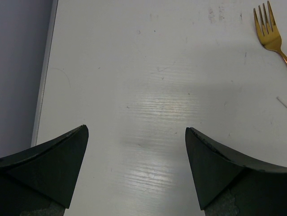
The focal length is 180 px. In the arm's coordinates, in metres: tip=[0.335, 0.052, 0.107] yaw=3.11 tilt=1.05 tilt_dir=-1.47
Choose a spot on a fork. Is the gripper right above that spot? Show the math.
Fork: pixel (268, 27)
Spot straight below the gripper: (155, 133)
Gap right in the picture ~ 0.147 m
Gap up in the picture ~ 0.133 m
Picture right, in the arm's axes = (cos(yaw), sin(yaw)) = (cos(3.11), sin(3.11)) = (-1.000, 0.032)
Picture up, in the arm's axes = (-sin(yaw), cos(yaw)) = (-0.032, -1.000)
Move = gap right * picture right + gap up * picture up = 0.147 * (-1.000, 0.032) + 0.133 * (-0.032, -1.000) = (-0.151, -0.128) m
New position = tip + move = (0.335, 0.052) + (-0.151, -0.128) = (0.184, -0.076) m
Length of the move = sqrt((-0.151)**2 + (-0.128)**2) = 0.198 m
Lined up (within 0.02 m)? 0.198 >= 0.02, so no
